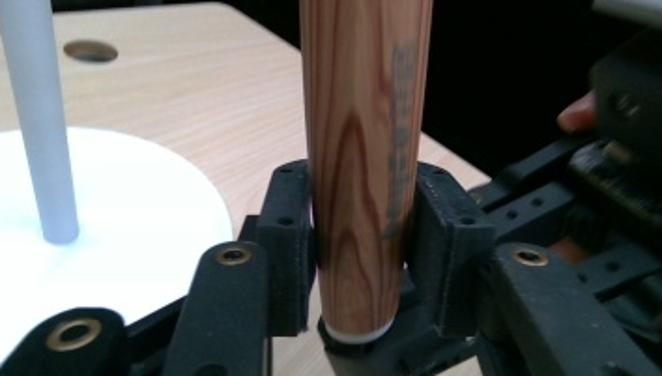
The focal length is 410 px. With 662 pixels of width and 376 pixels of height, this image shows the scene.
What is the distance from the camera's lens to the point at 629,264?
0.110 m

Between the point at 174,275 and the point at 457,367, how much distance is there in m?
0.197

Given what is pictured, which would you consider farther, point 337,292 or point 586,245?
point 586,245

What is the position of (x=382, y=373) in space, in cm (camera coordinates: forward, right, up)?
(12.2, 1.6, -5.6)

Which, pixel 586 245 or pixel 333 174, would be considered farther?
pixel 586 245

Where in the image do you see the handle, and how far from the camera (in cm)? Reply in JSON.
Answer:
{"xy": [359, 159], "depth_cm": 8.4}

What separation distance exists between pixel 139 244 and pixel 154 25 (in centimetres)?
35.5

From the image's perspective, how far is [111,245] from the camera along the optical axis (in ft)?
0.825

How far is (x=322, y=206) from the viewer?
9.1 centimetres

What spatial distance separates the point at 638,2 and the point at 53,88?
219mm

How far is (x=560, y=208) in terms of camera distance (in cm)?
13.1

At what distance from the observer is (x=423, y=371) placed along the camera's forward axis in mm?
134

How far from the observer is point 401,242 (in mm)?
93

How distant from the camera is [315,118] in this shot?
0.084 meters

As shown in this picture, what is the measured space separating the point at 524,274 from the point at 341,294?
0.046m

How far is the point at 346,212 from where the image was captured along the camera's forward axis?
0.090 meters

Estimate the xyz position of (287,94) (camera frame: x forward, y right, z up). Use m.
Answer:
(0.475, -0.051, 0.109)
